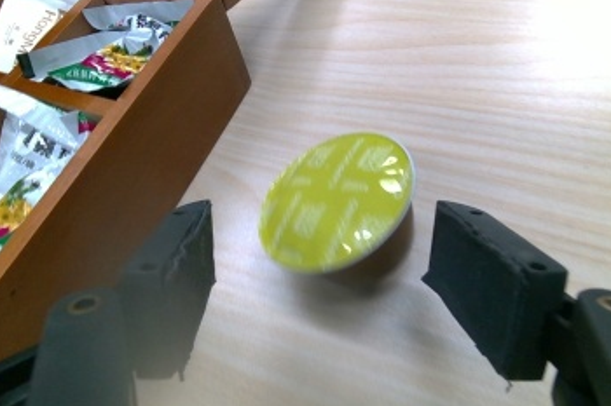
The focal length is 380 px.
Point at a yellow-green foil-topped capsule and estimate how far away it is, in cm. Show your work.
Pixel: (337, 204)
Edge pixels: (277, 262), (397, 143)
Apparent span = sqrt((397 - 277)^2 + (262 - 143)^2) = 169 px
Physical span: about 5.8 cm
Depth = focal length * physical span / apparent span = 380 * 5.8 / 169 = 13.0 cm
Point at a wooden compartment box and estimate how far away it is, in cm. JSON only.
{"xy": [121, 169], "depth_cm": 13.6}
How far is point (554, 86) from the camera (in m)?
0.162
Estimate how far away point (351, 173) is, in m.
0.127
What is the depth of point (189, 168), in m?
0.170
